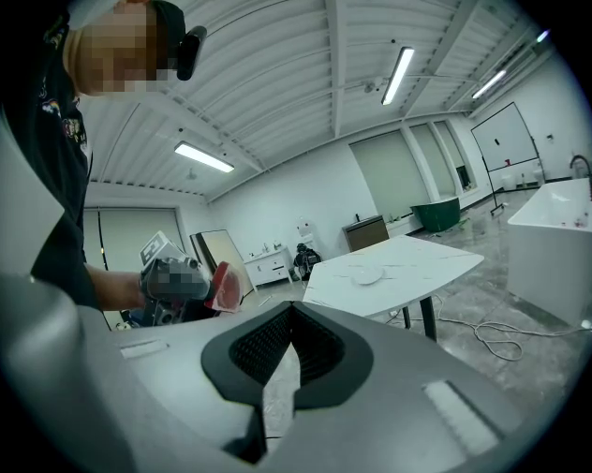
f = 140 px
[request] How far is it from the point at (200, 145) over to the point at (181, 178)?
a) 2.0 feet
b) 3.7 feet
[reply] b)
[request] Work out how far the point at (200, 145) is from the camera's viewpoint.
a) 2.9 feet
b) 13.2 feet
c) 6.2 feet
d) 1.4 feet
[reply] c)
[request] Range to the point at (339, 278)?
a) 4.9 feet
b) 2.2 feet
[reply] b)
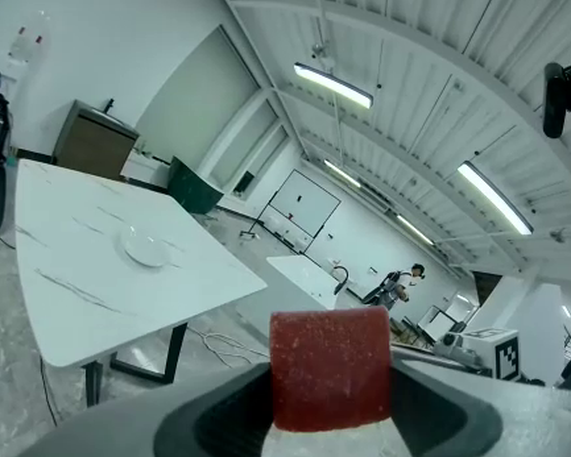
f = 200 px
[request] How far is it from the point at (346, 165) over to the point at (231, 312)?
a) 14.0 feet
b) 23.4 feet
[reply] a)
[request] Work out how far the point at (231, 312) is from the camera's viewpoint.
a) 5.6 feet
b) 3.2 feet
c) 1.9 feet
[reply] a)
[request] Range to the point at (251, 175)?
a) 34.1 feet
b) 123.7 feet
c) 17.9 feet
d) 64.9 feet
[reply] c)
